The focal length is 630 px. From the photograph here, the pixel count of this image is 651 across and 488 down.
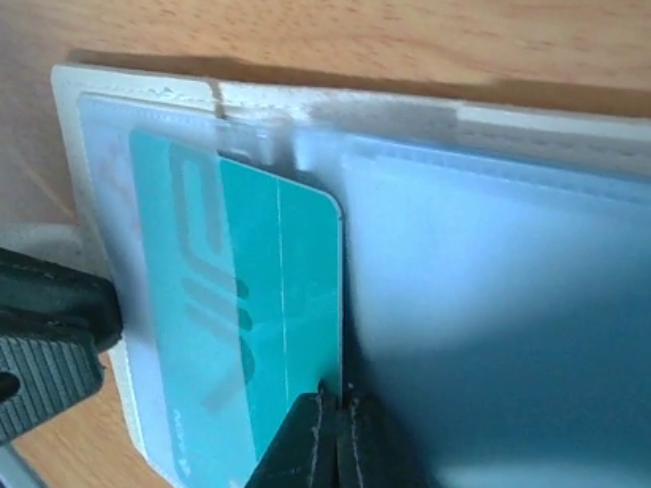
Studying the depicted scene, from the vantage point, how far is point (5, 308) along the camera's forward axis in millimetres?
129

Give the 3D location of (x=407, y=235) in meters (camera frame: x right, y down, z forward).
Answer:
(0.010, -0.001, 0.079)

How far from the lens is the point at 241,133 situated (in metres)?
0.097

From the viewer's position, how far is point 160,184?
116 millimetres

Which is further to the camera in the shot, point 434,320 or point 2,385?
point 2,385

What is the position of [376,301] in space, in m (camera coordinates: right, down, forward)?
(0.007, 0.008, 0.086)

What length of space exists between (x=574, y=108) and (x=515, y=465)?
4.4 centimetres

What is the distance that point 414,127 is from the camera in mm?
78

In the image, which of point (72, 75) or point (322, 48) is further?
point (72, 75)

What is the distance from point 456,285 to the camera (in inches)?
2.98

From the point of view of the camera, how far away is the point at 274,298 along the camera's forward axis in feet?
0.327

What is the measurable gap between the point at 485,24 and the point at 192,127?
0.055 m

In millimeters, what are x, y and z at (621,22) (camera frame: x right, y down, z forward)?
(29, -21, 59)

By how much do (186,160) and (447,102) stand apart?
0.051 metres

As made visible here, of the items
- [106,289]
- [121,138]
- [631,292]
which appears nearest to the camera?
[631,292]

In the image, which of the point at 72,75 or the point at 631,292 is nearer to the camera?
the point at 631,292

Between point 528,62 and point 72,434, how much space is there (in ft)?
0.673

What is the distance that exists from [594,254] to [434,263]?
0.020m

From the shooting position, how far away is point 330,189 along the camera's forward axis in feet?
0.283

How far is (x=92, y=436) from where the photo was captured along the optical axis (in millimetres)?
204

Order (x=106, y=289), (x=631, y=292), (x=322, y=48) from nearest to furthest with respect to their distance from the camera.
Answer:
(x=631, y=292)
(x=322, y=48)
(x=106, y=289)

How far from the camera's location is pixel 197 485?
0.474 ft

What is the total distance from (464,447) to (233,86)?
2.49 inches
